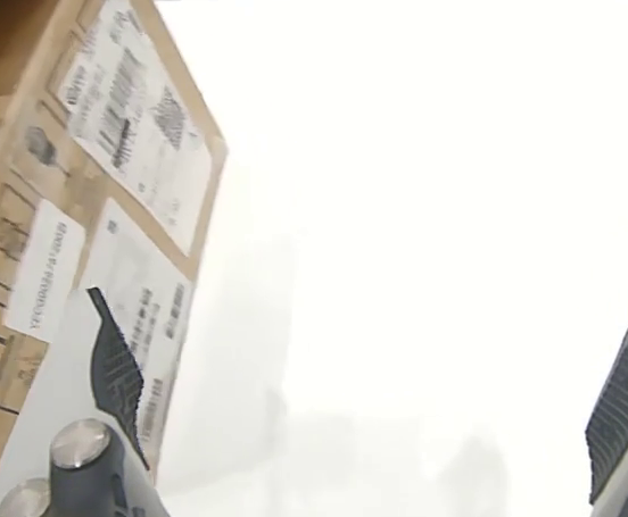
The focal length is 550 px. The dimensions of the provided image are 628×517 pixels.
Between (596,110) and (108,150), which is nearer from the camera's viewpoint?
(108,150)

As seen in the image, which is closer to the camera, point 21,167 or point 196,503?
point 21,167

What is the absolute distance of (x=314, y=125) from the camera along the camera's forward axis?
1.269 feet

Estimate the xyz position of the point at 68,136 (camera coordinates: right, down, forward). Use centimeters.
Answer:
(-10.0, -4.9, 23.6)

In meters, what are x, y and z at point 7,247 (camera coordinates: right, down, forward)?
(-0.108, -0.003, 0.210)

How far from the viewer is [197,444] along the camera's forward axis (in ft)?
1.015

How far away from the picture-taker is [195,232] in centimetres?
34.5

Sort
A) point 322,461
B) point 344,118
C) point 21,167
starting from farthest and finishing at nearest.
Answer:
1. point 344,118
2. point 322,461
3. point 21,167

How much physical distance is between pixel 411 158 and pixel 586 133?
0.391ft

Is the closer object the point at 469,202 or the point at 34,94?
the point at 34,94

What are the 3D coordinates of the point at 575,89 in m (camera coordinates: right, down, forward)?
(0.178, -0.115, 0.354)

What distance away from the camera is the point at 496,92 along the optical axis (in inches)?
14.44

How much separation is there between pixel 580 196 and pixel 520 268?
0.064 metres

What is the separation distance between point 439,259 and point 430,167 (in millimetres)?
66

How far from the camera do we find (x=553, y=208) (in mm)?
322

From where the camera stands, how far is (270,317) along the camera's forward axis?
33.2 cm

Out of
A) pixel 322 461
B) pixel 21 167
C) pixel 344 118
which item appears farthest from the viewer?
pixel 344 118

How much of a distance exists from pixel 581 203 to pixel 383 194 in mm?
125

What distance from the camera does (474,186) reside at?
340 mm

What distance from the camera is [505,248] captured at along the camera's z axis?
0.319 metres

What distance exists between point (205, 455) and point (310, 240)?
5.21 inches

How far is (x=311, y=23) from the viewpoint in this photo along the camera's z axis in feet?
1.404

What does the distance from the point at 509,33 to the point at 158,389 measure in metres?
0.335
